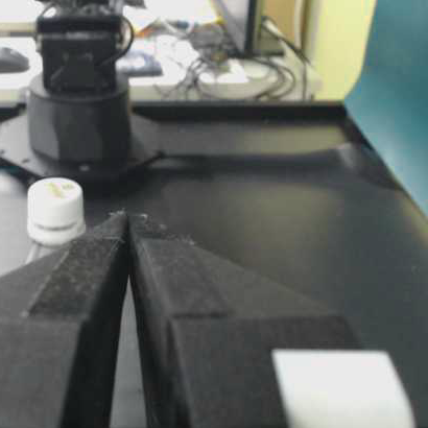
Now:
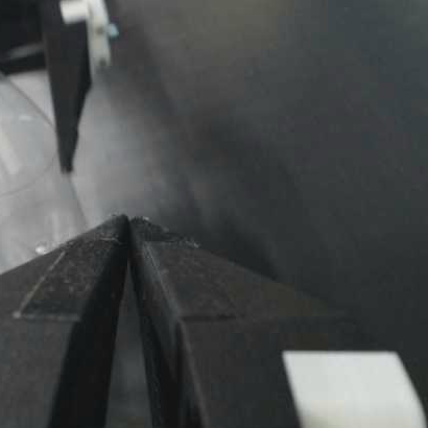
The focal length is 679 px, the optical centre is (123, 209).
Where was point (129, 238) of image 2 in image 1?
on the gripper
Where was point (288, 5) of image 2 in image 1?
[320, 256]
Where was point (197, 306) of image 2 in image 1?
on the gripper
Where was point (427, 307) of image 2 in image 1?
out of view
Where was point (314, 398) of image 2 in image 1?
on the gripper
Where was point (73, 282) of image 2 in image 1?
on the gripper
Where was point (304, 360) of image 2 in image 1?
on the gripper
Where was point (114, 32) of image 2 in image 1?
hidden
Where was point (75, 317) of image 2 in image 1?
on the gripper
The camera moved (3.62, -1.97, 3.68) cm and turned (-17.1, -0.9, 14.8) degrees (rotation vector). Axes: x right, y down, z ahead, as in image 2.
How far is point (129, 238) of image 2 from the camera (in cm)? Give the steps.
Match in image 1: it moves with the camera, so can't triangulate
Depth ≈ 14.3 cm
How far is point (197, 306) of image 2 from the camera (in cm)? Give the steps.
Match in image 1: it moves with the camera, so can't triangulate
Depth ≈ 9.2 cm
